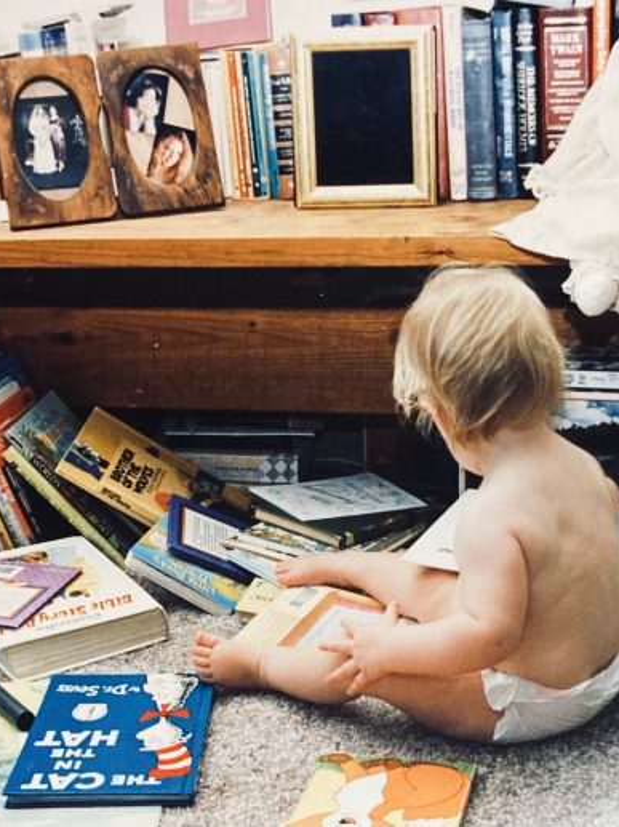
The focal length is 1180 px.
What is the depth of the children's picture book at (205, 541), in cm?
156.5
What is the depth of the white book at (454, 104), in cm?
158.3
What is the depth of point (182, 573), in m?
1.523
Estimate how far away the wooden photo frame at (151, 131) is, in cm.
164.9
